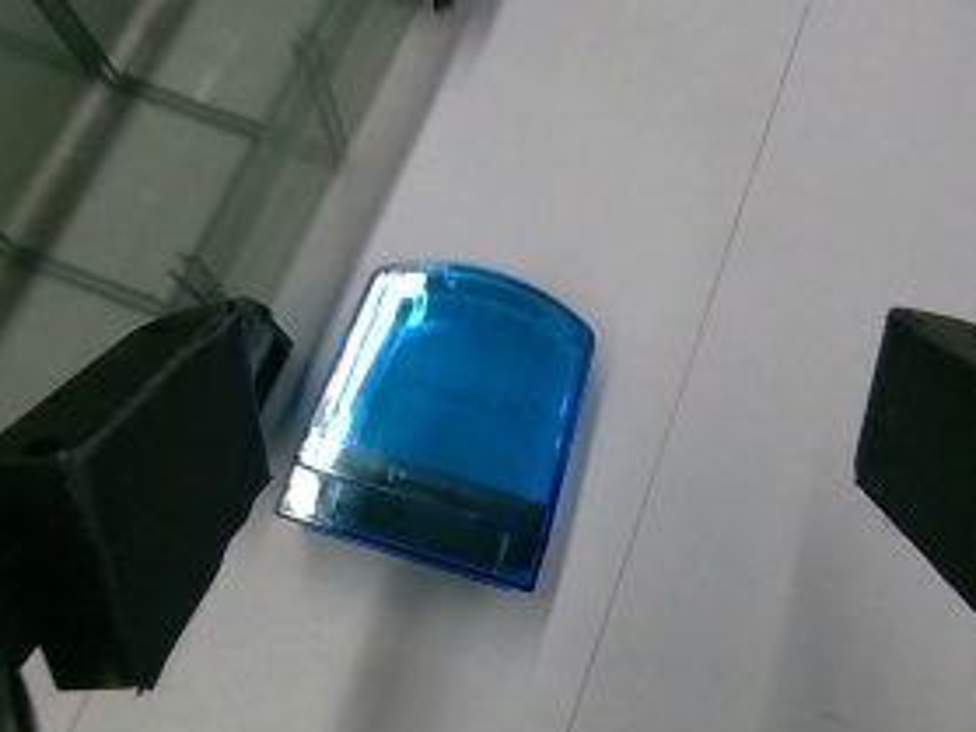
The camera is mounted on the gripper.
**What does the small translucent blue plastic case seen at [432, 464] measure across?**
4.7 cm

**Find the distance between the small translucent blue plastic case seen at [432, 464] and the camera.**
14.3 cm

